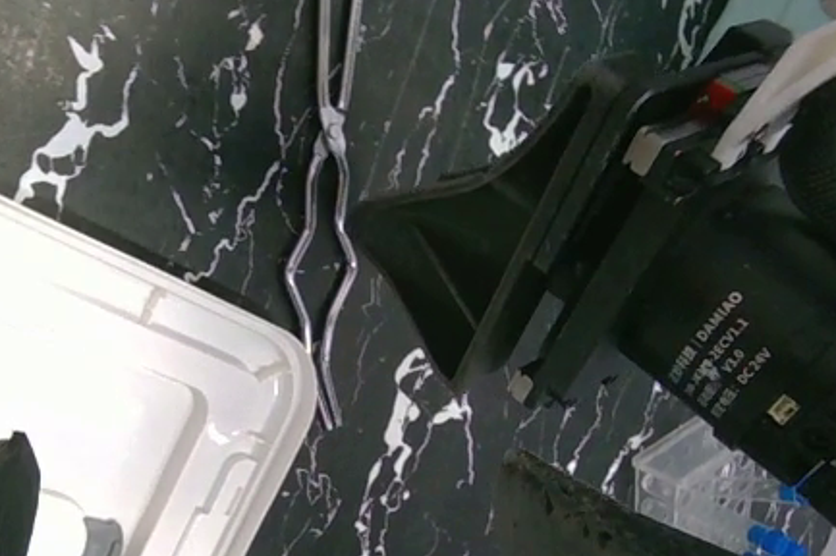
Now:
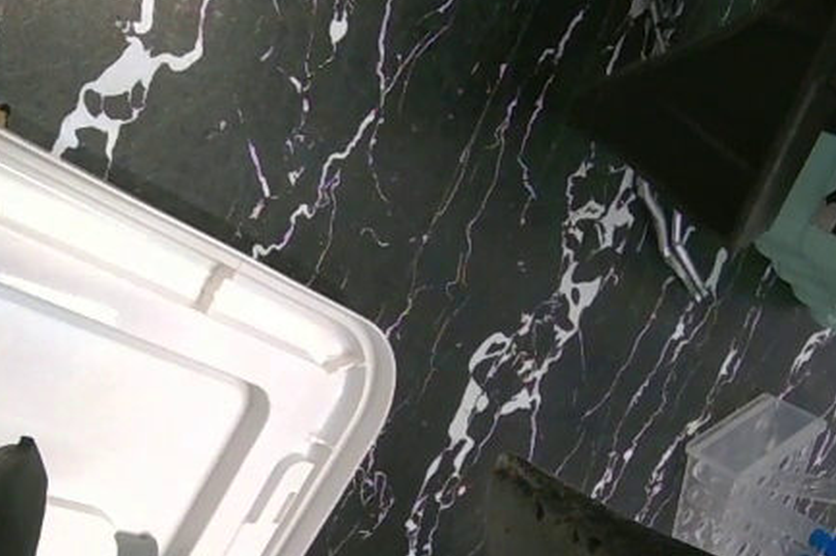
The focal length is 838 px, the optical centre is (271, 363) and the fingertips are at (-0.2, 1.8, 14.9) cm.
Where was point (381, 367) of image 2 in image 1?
[305, 376]
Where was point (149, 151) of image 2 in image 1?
[92, 199]
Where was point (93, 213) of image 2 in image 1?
[49, 246]
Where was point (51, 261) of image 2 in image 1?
[18, 283]
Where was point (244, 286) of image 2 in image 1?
[179, 305]
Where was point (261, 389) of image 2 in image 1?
[202, 392]
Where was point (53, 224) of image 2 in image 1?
[16, 253]
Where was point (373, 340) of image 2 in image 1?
[297, 352]
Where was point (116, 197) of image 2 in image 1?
[67, 234]
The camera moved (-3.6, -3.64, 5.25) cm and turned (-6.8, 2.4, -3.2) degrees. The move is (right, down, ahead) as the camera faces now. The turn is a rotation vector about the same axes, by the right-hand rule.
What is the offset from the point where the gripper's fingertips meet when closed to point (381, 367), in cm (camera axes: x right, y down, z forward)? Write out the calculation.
Match in image 1: (305, 376)
Lens distortion: small
Without the rotation = (305, 376) rotated by (6.8, -2.4, 3.2) degrees = (272, 277)
Shift in x = 272 − 381 = -109 px
Pixels from centre = 272 − 271 = 1 px
Depth = (focal length × move right − pixels from centre × move ahead) / shift = (838 × (-3.6) − 1 × 5.25) / (-109) = (-3016.8 − 5.25) / (-109) = -3022.05 / (-109) = 27.7 cm
Right of the camera = (x − centre x) × depth / focal length = (381 − 271) × 27.7 / 838 = 3.6 cm
Down from the camera = (y − centre y) × depth / focal length = (367 − 363) × 27.7 / 838 = 0.1 cm
Offset = (right, down, depth) − fingertips = (3.6, 0.1, 27.7) − (-0.2, 1.8, 14.9) = (3.8, -1.7, 12.8) cm
If I closed now, would that point be between the fingertips? no
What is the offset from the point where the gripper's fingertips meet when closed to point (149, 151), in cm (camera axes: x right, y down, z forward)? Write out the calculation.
Match in image 1: (92, 199)
Lens distortion: small
Without the rotation = (92, 199) rotated by (6.8, -2.4, 3.2) degrees = (61, 79)
Shift in x = 61 − 149 = -88 px
Pixels from centre = 61 − 271 = -210 px
Depth = (focal length × move right − pixels from centre × move ahead) / shift = (838 × (-3.6) − (-210) × 5.25) / (-88) = (-3016.8 − (-1102.5)) / (-88) = -1914.3 / (-88) = 21.8 cm
Right of the camera = (x − centre x) × depth / focal length = (149 − 271) × 21.8 / 838 = -3.2 cm
Down from the camera = (y − centre y) × depth / focal length = (151 − 363) × 21.8 / 838 = -5.5 cm
Offset = (right, down, depth) − fingertips = (-3.2, -5.5, 21.8) − (-0.2, 1.8, 14.9) = (-3.0, -7.3, 6.9) cm
If I closed now, would that point be between the fingertips? no
